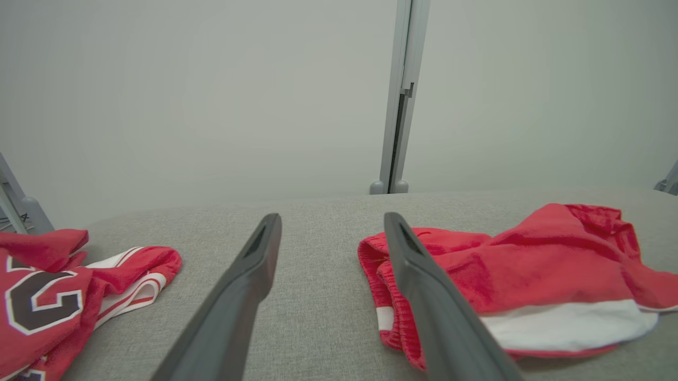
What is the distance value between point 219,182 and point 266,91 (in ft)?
0.92

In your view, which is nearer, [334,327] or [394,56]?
[334,327]

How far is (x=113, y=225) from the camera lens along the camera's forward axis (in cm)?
35.9

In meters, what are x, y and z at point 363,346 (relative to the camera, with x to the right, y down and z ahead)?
(0.018, 0.107, 0.192)

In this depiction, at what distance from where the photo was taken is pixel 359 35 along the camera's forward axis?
57.5 cm

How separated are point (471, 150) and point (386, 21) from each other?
16.22 inches

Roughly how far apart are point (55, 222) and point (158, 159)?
399 millimetres

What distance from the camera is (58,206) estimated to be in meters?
0.69

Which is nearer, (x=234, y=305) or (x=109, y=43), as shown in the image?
(x=234, y=305)

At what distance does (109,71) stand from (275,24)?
1.263 ft

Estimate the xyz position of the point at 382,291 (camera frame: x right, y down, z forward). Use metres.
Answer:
(0.038, 0.078, 0.225)

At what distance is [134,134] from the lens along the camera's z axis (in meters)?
0.62

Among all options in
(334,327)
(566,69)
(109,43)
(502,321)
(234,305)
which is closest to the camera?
(234,305)

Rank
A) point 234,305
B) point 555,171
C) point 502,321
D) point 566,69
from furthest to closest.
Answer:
1. point 555,171
2. point 566,69
3. point 502,321
4. point 234,305

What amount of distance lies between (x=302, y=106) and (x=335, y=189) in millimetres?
249

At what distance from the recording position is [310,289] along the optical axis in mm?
240

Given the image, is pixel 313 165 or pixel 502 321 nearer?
pixel 502 321

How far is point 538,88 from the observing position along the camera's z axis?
669 millimetres

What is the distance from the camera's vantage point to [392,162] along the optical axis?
0.76 meters

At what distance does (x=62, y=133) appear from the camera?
1.974ft

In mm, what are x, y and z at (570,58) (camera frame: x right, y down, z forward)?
(592, -371, 636)

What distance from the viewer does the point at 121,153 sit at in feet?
2.11

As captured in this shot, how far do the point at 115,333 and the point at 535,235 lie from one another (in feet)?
1.16
